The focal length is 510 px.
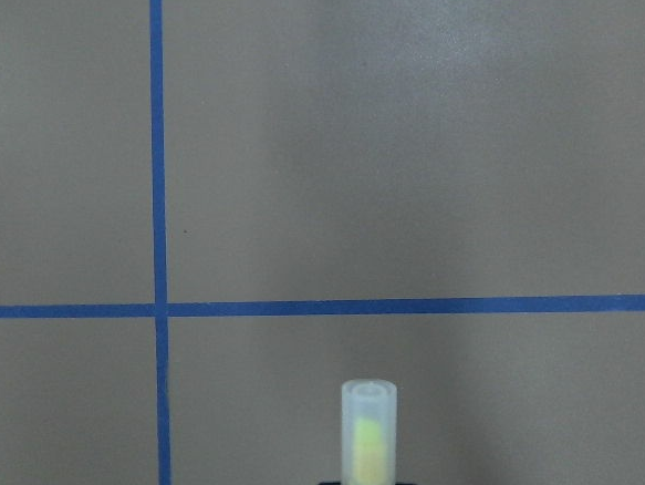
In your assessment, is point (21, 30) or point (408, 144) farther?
point (21, 30)

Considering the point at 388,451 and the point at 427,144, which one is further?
the point at 427,144

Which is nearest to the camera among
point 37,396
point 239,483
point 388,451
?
point 388,451

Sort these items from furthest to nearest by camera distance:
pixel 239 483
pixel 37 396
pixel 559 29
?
pixel 37 396 > pixel 239 483 > pixel 559 29

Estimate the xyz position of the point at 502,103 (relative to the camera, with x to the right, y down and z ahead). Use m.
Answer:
(0.116, -0.090, 0.328)

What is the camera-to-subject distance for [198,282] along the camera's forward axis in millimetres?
372

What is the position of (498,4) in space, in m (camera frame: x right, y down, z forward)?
(0.114, -0.154, 0.327)

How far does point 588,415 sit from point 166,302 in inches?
11.57

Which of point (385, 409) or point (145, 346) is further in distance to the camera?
point (145, 346)

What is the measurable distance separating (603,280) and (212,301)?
260mm

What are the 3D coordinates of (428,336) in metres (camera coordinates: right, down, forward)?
(0.070, 0.062, 0.338)

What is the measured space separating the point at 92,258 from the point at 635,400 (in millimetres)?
385

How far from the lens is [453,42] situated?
33.4 cm

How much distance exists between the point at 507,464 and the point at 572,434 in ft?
0.147

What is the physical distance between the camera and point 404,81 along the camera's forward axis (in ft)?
1.117

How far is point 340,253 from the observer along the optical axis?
35.0cm

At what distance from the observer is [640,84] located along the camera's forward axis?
31.1 centimetres

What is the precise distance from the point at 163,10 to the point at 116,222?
16.1 centimetres

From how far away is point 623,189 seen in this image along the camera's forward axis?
313 millimetres

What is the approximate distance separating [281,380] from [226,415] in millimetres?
50

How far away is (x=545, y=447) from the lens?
0.324m

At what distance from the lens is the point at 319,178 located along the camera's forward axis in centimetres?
35.3

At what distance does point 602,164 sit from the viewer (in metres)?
0.316
